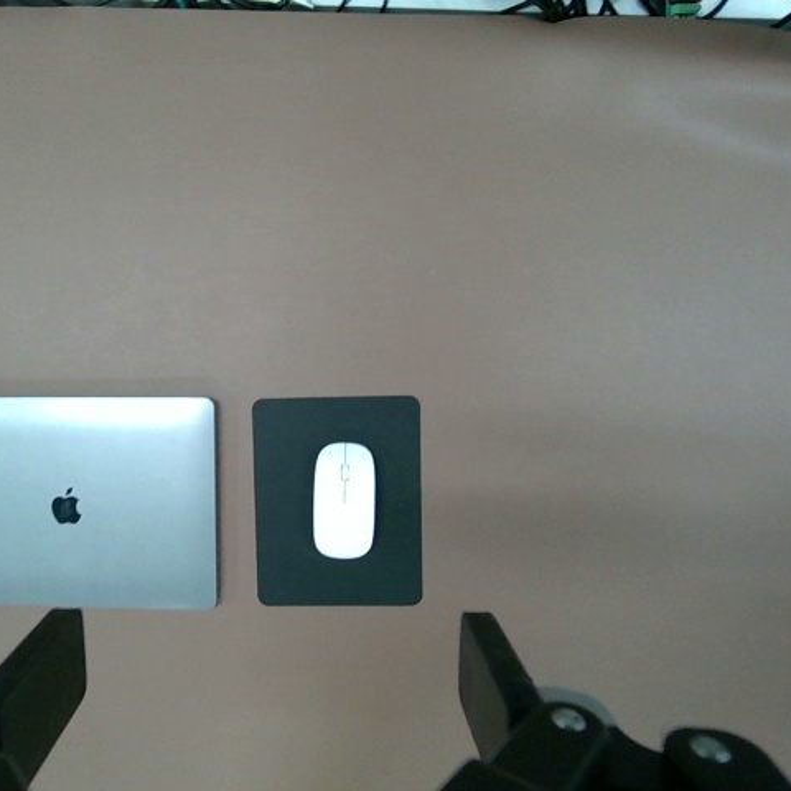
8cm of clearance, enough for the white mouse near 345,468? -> yes
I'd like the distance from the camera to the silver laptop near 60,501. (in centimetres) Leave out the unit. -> 63.5
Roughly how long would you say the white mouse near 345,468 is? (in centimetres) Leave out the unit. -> 11.5
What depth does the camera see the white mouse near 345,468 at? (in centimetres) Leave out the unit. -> 62.3
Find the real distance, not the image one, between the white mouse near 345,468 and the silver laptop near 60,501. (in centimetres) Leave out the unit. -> 28.6
